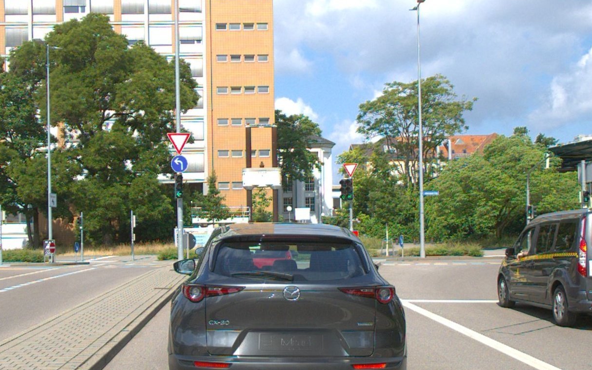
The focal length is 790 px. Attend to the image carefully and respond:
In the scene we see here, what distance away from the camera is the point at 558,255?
43.9 ft

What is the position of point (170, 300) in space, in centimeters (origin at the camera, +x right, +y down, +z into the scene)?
(-254, 224, 1577)

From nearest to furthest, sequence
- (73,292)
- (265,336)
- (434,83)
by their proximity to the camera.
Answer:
(265,336) < (73,292) < (434,83)

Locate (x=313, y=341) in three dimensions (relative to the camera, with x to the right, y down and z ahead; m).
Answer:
(0.12, 1.03, 5.39)

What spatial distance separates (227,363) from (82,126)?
74.4 m

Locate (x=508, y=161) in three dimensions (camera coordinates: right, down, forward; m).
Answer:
(15.36, -1.59, 58.14)

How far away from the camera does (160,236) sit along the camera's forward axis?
238 ft

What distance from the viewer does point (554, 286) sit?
13.0 meters

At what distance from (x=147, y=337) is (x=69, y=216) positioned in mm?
56325

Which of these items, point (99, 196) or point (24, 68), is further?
point (24, 68)

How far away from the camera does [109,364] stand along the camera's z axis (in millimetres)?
8465

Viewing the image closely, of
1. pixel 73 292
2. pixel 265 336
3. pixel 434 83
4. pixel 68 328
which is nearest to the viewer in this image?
pixel 265 336

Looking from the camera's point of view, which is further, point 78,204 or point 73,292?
point 78,204

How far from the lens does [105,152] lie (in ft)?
211

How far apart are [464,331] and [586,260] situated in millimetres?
2253

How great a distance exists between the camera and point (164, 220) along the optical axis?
72762mm

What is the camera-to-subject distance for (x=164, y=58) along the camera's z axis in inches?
2859

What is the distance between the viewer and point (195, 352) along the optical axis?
5.30 m

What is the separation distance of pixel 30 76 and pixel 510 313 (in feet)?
222

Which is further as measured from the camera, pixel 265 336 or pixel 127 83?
pixel 127 83

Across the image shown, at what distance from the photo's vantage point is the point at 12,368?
7.54 meters

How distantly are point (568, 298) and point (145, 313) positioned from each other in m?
6.68

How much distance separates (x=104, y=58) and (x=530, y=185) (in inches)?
1380
